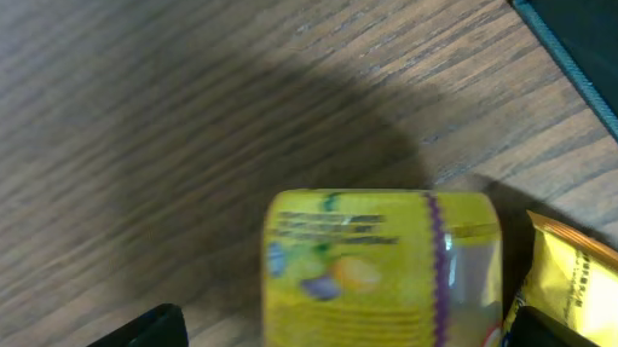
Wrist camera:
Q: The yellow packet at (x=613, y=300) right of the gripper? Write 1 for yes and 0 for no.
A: 1
